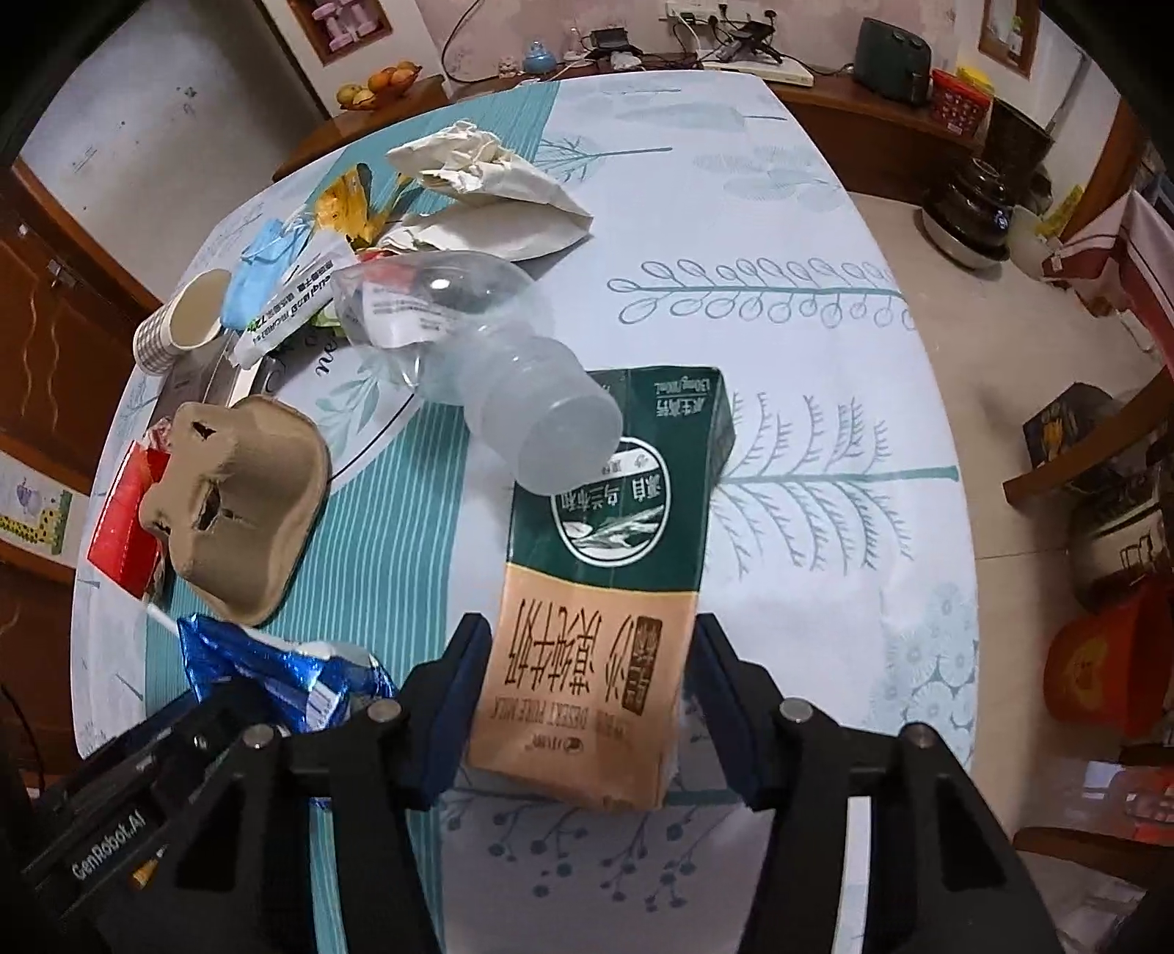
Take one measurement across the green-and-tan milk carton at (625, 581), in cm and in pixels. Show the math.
Real size ≈ 4.7 cm
Endpoints: (506, 562), (698, 594)
Size in pixels = √((698 - 506)² + (594 - 562)²) = 195 px
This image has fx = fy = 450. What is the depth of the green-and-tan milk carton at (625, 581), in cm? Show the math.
Depth = focal length × real size / size in pixels = 450 × 4.7 / 195 = 10.8 cm
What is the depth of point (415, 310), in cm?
10.3
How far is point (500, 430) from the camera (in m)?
0.091
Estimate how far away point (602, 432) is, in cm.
9.3
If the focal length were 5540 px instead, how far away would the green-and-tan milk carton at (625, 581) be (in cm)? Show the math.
Depth = focal length × real size / size in pixels = 5540 × 4.7 / 195 = 133.5 cm
